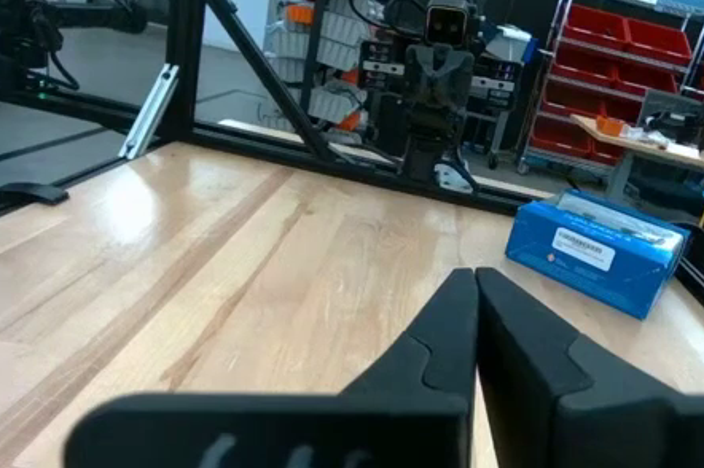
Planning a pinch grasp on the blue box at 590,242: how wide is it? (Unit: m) Looks like 0.167 m.
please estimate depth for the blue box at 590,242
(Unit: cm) About 54.5 cm from the camera.
